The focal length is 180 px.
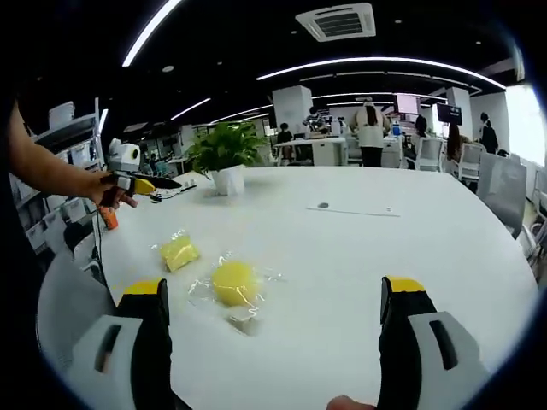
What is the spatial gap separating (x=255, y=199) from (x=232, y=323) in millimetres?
523

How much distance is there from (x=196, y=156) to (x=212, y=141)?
111 mm

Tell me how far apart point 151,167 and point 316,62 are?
19.399 feet

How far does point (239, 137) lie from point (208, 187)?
16.73 inches

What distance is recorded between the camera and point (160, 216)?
69.1 cm

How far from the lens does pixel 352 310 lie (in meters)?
0.216

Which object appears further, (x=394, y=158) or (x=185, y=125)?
(x=185, y=125)

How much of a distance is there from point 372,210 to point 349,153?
2860mm

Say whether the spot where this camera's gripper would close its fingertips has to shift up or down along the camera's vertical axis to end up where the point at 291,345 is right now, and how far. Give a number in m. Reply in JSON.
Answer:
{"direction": "down", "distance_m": 0.137}

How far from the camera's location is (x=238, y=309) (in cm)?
25.0

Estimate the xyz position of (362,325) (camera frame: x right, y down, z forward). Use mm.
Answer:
(124, 174, 187)

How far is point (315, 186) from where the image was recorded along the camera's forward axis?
751 millimetres

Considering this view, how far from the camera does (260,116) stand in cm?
566.4

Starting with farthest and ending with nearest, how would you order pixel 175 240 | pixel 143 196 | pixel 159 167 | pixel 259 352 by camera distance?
pixel 159 167 → pixel 143 196 → pixel 175 240 → pixel 259 352

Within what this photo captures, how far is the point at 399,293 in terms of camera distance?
70 mm

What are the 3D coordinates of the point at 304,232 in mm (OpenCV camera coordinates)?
(75, 79, 443)

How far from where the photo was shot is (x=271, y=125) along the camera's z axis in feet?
18.687

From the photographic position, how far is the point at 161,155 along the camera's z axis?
531.9 centimetres

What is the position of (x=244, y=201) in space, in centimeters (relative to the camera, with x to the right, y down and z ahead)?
(-12.0, -0.1, 71.3)

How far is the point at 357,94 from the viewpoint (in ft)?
16.526

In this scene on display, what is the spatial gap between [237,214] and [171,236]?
0.783 feet

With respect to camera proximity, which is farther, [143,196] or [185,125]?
[185,125]

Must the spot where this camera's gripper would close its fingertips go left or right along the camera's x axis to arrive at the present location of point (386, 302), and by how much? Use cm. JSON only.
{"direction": "right", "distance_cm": 4.9}

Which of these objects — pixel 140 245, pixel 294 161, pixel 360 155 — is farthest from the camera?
pixel 294 161

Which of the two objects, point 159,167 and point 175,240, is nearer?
point 175,240

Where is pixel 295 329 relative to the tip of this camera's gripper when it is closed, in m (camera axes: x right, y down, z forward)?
(0.018, 0.126, 0.079)

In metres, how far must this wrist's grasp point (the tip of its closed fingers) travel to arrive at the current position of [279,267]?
0.225
